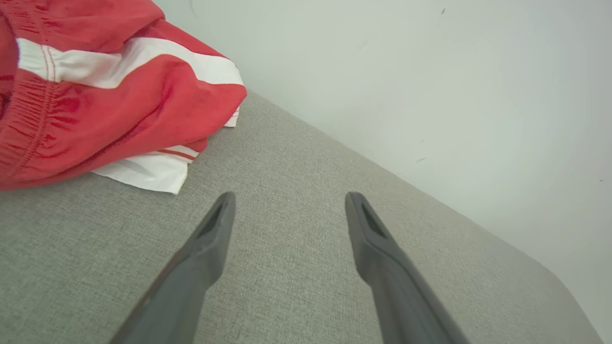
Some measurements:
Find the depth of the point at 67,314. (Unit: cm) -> Approximately 13.0 centimeters.
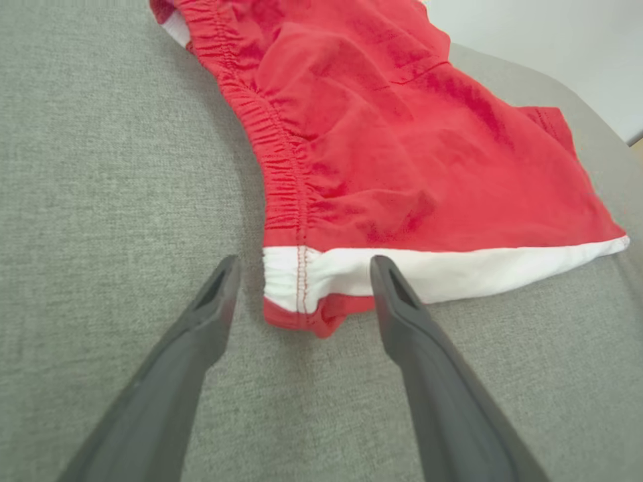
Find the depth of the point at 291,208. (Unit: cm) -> Approximately 12.5 centimeters.
